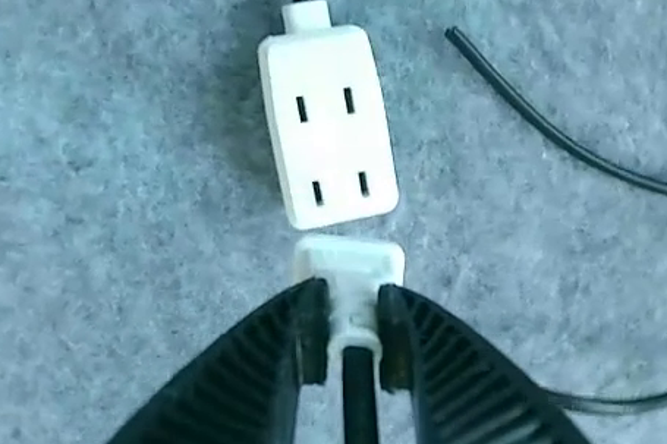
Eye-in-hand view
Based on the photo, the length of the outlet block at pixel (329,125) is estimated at 5.5 centimeters.
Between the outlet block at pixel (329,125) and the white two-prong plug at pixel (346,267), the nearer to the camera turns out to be the white two-prong plug.
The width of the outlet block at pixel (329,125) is 2.9 centimeters.
